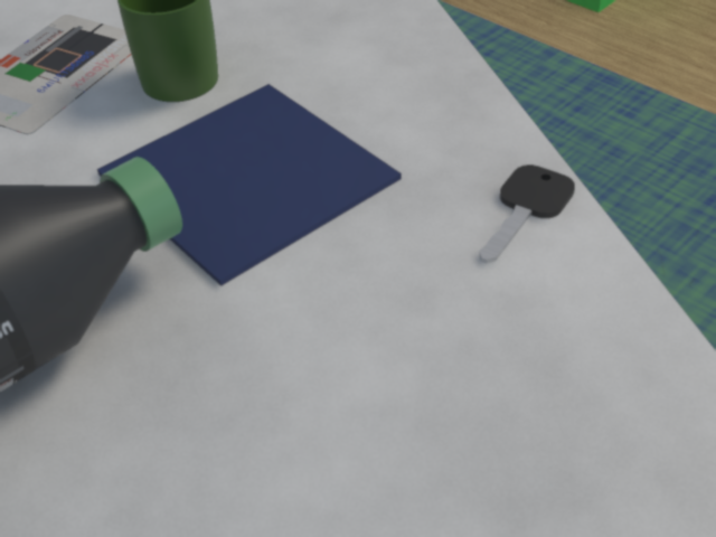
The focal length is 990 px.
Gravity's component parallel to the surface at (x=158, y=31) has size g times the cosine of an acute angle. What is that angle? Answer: Around 1°
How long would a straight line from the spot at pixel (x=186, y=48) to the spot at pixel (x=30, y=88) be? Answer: Around 82 mm
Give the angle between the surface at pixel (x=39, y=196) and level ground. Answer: Around 27°
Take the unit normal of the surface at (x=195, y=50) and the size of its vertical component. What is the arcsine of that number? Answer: Around 2°
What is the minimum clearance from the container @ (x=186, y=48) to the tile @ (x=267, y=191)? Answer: Around 17 mm
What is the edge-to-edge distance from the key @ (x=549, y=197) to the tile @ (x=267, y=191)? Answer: Around 39 mm
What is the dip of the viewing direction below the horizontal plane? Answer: Around 44°
